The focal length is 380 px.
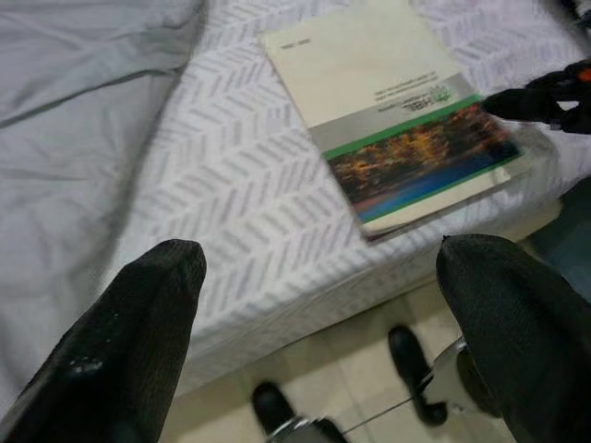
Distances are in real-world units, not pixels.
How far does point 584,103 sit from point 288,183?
0.262m

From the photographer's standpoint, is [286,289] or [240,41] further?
[240,41]

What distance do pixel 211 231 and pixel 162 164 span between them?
8.7 cm

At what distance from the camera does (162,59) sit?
0.383 metres

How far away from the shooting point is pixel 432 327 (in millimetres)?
789

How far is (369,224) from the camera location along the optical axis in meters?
0.367

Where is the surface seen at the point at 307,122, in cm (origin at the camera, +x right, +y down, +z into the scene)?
(1.0, -10.7, 40.1)

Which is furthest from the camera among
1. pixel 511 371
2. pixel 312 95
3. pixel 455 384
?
pixel 455 384

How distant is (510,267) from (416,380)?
2.432 ft

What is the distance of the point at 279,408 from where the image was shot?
0.694 m

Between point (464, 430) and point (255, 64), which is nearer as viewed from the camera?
point (255, 64)

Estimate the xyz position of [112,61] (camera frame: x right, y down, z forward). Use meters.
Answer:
(-0.179, -0.154, 0.353)

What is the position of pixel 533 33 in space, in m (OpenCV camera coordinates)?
(0.307, -0.243, 0.475)

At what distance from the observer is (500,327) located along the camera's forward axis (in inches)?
2.90

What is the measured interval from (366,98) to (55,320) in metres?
0.369

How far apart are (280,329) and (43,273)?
239mm

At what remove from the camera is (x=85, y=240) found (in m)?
0.311

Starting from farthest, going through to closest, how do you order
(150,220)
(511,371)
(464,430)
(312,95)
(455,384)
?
(464,430) > (455,384) > (312,95) > (150,220) > (511,371)

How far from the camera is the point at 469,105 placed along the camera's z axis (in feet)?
1.382

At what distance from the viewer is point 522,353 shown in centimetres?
6.8

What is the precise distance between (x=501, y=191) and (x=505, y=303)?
379mm

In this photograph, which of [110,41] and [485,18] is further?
[485,18]

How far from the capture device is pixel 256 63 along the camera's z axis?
1.403 ft
